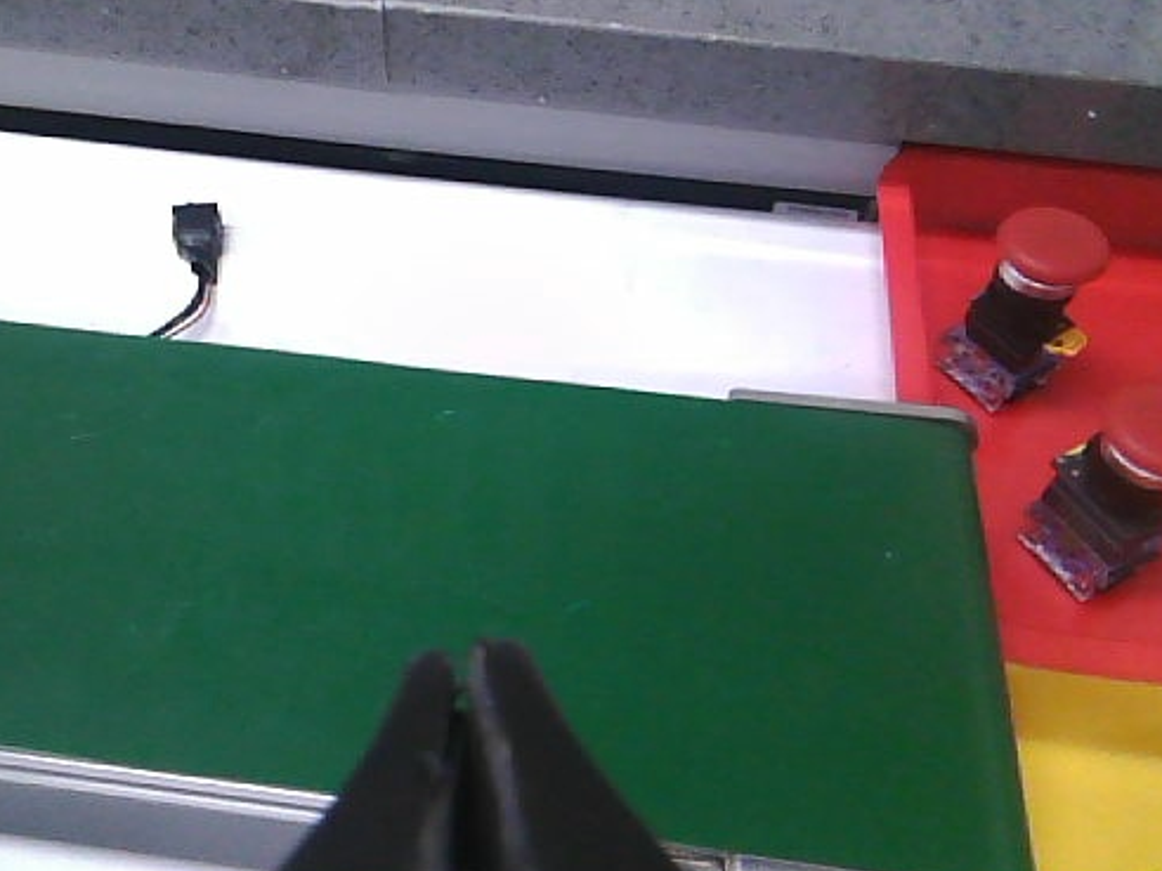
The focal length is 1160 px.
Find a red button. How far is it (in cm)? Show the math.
Position in the image: (1059, 249)
Edges: (1000, 246), (1108, 246)
Apparent size = 1108 - 1000 = 108 px
Real size ≈ 3.6 cm
Distance = focal length · real size / apparent size = 1160 · 3.6 / 108 = 38.7 cm
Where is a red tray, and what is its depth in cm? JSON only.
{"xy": [1158, 626], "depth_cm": 40.1}
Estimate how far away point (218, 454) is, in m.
0.370
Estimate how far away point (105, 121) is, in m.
0.575
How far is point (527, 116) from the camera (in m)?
0.526
